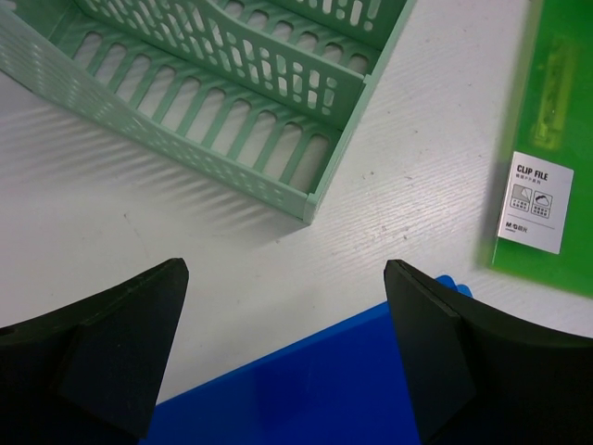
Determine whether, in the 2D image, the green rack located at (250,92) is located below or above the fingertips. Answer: In the 2D image, the green rack located at (250,92) is above the fingertips.
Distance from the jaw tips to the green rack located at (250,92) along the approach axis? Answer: 188 mm more.
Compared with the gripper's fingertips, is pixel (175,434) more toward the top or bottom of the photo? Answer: Pixel (175,434) is closer to the bottom edge than the gripper's fingertips.
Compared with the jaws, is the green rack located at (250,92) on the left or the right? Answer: Hmm, left.
